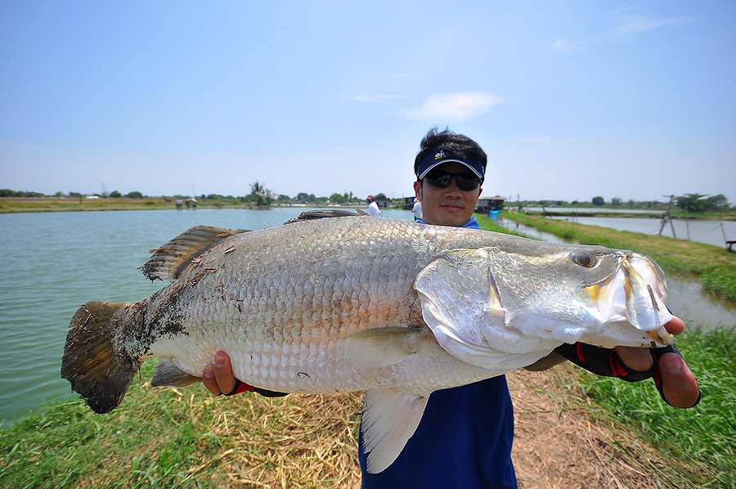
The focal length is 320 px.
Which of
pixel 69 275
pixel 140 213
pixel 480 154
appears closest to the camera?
pixel 480 154

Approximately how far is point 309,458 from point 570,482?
7.39ft

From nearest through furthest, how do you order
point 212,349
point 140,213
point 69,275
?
point 212,349 < point 69,275 < point 140,213

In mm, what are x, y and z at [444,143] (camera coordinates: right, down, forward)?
(581, -768, 2412)

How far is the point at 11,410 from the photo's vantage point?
4.95m

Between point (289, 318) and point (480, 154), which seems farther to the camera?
point (480, 154)

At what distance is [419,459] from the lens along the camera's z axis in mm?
1583

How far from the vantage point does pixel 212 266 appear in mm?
1854

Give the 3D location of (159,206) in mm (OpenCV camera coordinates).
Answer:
(-46402, -8478, 70750)

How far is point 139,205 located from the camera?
69625 mm

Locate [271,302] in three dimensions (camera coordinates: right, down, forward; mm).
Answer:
(-493, 300, 1628)

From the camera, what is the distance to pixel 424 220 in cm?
264

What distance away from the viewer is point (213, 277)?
1.81 m

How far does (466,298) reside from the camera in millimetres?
1412

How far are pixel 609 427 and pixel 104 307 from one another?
15.1 ft

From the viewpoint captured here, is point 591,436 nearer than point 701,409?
Yes

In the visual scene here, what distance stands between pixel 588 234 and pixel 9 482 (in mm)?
27545

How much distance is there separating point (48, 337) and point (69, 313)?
136 centimetres

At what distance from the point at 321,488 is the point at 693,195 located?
38.5 meters

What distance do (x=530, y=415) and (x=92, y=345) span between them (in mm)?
3955

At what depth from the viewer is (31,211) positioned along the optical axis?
46.9 meters

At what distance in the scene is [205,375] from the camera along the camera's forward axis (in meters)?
1.74

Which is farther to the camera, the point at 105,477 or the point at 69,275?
the point at 69,275
